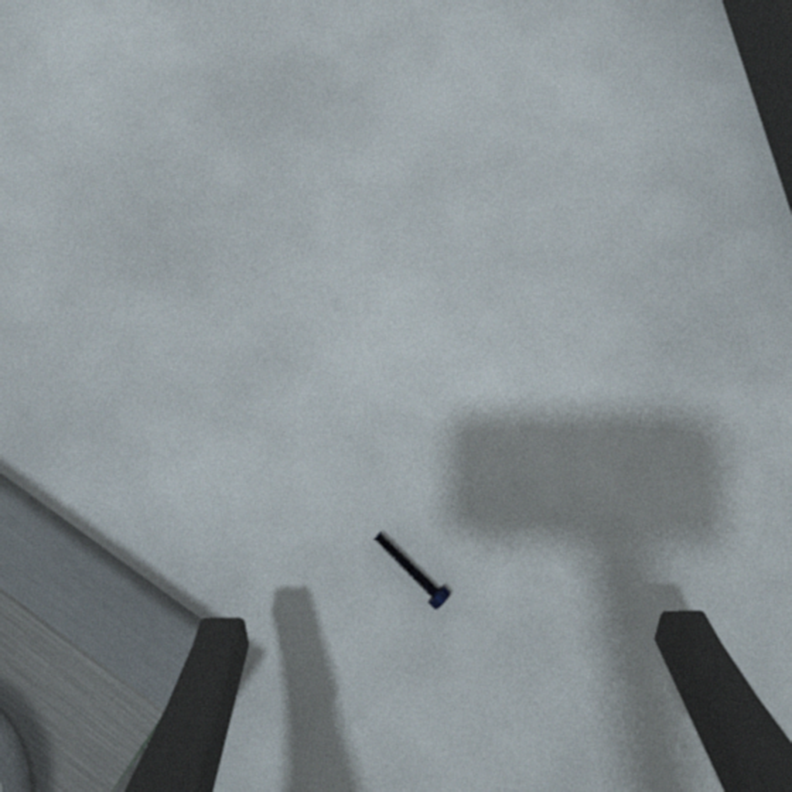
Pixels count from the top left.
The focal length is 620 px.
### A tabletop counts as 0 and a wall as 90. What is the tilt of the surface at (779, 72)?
90 degrees.

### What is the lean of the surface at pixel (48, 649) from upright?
90 degrees.

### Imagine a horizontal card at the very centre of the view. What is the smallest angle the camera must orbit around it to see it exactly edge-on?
83 degrees.

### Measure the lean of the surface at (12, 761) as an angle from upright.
0 degrees.

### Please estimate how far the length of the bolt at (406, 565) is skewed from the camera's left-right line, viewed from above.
44 degrees.

